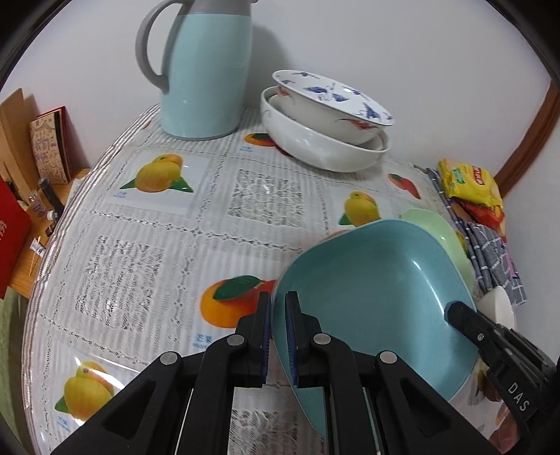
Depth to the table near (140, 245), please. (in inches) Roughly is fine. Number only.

6

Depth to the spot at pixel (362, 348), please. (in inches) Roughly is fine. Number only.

5

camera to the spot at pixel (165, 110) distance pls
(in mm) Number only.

226

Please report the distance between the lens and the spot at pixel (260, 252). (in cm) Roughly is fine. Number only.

19

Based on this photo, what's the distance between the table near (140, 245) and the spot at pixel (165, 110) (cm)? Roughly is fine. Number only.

20

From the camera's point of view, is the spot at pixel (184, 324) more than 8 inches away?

no

